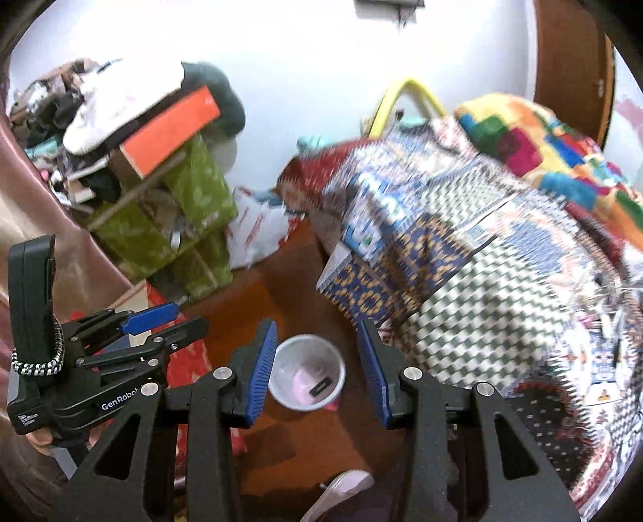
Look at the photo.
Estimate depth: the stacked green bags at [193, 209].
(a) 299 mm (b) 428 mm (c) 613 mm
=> (c) 613 mm
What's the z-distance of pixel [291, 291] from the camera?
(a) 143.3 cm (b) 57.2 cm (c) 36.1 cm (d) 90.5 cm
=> (d) 90.5 cm
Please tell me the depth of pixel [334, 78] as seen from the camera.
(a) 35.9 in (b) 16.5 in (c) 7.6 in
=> (a) 35.9 in
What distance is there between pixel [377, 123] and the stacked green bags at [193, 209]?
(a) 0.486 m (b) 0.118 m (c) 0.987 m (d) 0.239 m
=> (c) 0.987 m
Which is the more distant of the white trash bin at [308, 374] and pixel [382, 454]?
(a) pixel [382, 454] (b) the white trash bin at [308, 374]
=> (b) the white trash bin at [308, 374]
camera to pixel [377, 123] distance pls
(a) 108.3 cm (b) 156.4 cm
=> (a) 108.3 cm
